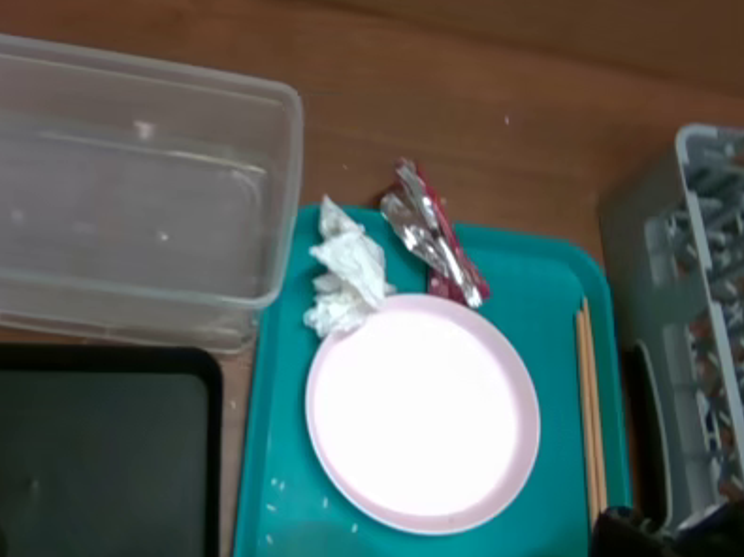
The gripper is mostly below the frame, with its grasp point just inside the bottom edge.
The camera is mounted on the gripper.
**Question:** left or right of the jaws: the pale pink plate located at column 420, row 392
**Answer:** right

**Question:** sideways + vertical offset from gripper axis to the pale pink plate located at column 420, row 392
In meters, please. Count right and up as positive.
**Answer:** (0.098, -0.200)

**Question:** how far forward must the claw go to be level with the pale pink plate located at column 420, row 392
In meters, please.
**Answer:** 0.346

